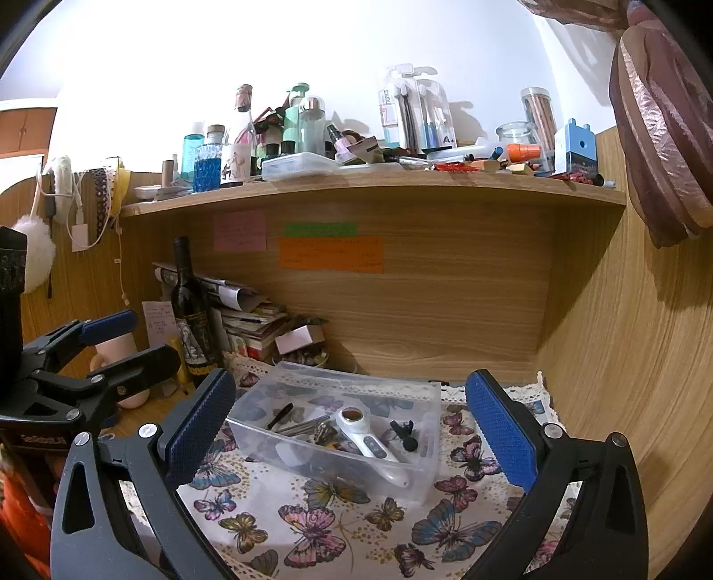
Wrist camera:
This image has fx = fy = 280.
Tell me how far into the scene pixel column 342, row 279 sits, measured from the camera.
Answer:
~51.7 cm
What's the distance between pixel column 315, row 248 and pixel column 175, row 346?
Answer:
~34.1 cm
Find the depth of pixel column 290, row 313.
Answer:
~56.6 cm
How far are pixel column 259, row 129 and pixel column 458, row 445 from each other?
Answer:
~59.9 cm
